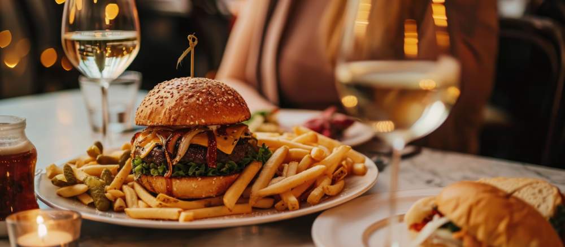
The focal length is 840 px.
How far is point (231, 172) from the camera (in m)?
0.78
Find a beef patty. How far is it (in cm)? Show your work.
Location: (201, 154)
Edges: (134, 155), (257, 149)
Size in the image = √((257 − 134)² + (155 − 149)²) = 123 px
True size ≈ 11.4 cm
Distance from the camera = focal length × true size / size in the image = 840 × 11.4 / 123 = 77.9 cm
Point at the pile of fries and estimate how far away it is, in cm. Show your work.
Location: (252, 187)
Edges: (57, 192), (365, 169)
Size in the image = √((365 − 57)² + (192 − 169)²) = 309 px
True size ≈ 28.6 cm
Distance from the camera = focal length × true size / size in the image = 840 × 28.6 / 309 = 77.7 cm
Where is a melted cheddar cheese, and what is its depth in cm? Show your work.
Location: (198, 140)
Edges: (132, 147), (240, 135)
Size in the image = √((240 − 132)² + (147 − 135)²) = 109 px
True size ≈ 10.1 cm
Distance from the camera = focal length × true size / size in the image = 840 × 10.1 / 109 = 77.8 cm
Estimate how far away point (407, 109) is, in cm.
54.6
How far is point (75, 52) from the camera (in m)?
0.82
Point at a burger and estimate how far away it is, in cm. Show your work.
Location: (192, 138)
Edges: (132, 164), (250, 115)
Size in the image = √((250 − 132)² + (164 − 115)²) = 128 px
True size ≈ 11.8 cm
Distance from the camera = focal length × true size / size in the image = 840 × 11.8 / 128 = 77.4 cm
